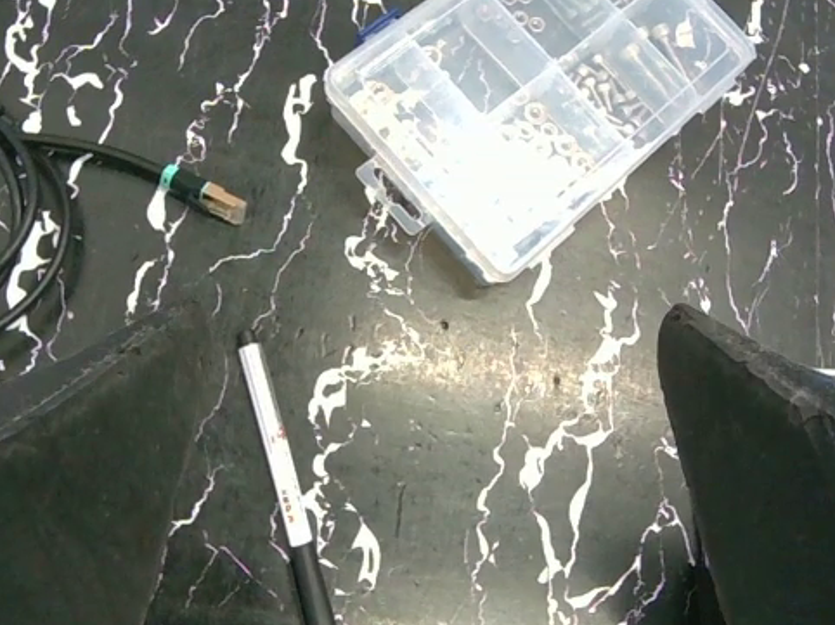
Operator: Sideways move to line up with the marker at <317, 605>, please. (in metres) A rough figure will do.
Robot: 0.05 m left.
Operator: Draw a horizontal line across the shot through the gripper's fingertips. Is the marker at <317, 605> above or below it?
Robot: Below.
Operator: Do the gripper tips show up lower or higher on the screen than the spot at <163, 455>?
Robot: Higher.
